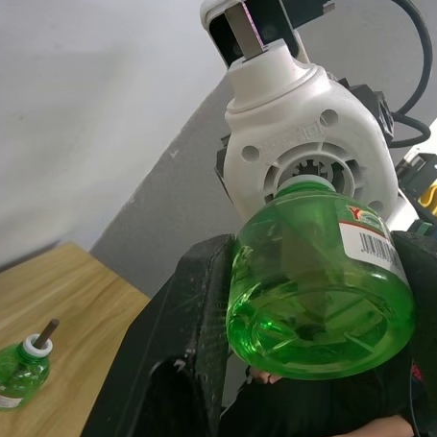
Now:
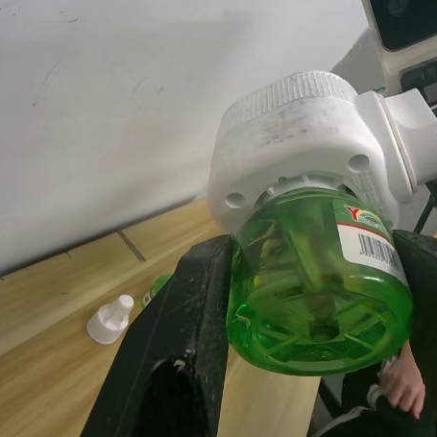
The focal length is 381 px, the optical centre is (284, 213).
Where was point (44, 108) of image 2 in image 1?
out of view
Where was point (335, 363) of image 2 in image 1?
on the gripper
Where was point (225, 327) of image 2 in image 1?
on the gripper
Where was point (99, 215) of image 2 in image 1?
out of view
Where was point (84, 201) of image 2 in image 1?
out of view
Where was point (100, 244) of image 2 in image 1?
out of view
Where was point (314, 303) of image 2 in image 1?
on the gripper
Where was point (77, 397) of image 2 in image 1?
out of view
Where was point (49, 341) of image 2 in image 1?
out of view
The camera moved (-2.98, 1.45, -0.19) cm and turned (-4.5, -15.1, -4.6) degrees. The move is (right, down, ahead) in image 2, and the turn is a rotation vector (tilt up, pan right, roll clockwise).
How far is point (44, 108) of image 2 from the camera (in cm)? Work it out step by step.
Same point in image 1: out of view, so can't triangulate
Depth by eye: about 21.8 cm
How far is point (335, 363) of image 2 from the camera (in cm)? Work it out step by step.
Same point in image 1: it moves with the camera, so can't triangulate
Depth by eye: about 9.1 cm
